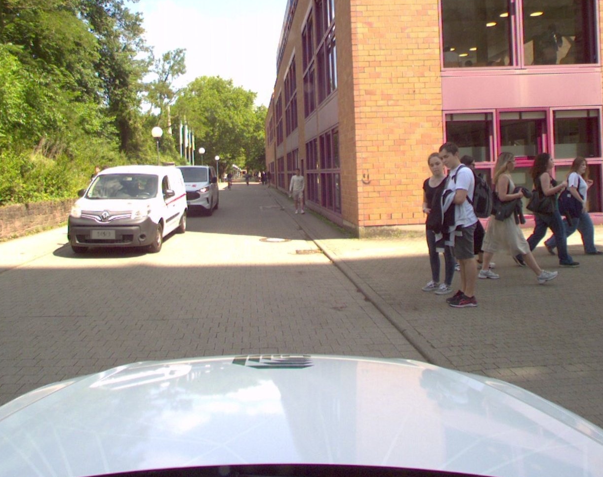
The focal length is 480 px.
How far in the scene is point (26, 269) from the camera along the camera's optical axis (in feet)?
26.0

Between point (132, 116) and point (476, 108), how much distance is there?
34.6 meters

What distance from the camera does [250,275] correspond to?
7.56 meters

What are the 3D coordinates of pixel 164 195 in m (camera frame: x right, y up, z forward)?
(-2.99, 0.91, 10.13)

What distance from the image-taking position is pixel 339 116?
486 inches

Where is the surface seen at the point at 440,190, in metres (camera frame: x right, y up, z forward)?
(1.53, 0.55, 5.45)

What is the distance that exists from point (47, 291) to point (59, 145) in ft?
60.2

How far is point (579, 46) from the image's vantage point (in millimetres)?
11595

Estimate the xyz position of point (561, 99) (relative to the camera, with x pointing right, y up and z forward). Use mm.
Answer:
(5903, 3177, 11118)

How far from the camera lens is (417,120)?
10811mm

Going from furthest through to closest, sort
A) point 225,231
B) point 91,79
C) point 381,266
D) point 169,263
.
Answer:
point 91,79 → point 225,231 → point 169,263 → point 381,266

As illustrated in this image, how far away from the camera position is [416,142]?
35.8 feet

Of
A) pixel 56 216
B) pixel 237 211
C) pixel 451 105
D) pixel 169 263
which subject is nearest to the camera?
pixel 169 263

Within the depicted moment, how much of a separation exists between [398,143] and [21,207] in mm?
9642

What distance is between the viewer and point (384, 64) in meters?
10.6

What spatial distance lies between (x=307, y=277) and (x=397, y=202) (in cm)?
432

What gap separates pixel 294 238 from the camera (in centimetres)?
1201

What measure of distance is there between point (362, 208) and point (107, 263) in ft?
18.1

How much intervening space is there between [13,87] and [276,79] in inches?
1148

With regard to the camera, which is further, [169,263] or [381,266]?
[169,263]

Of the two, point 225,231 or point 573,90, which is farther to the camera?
point 225,231

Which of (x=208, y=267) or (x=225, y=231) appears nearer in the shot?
(x=208, y=267)

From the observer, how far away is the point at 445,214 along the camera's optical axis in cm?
545
